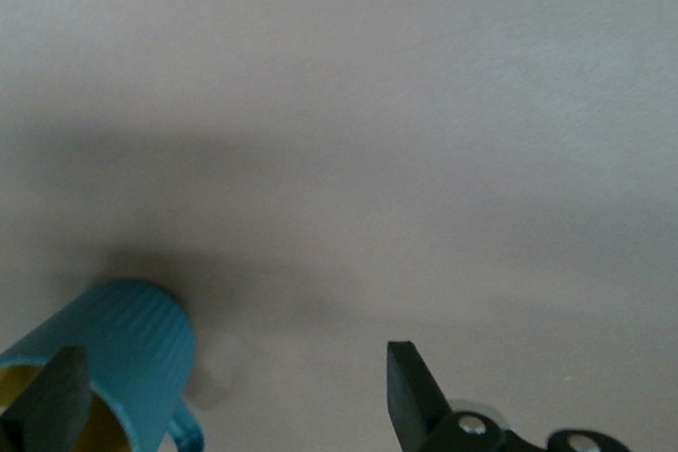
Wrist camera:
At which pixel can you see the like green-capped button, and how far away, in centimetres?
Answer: I can't see the like green-capped button here.
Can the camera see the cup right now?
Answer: yes
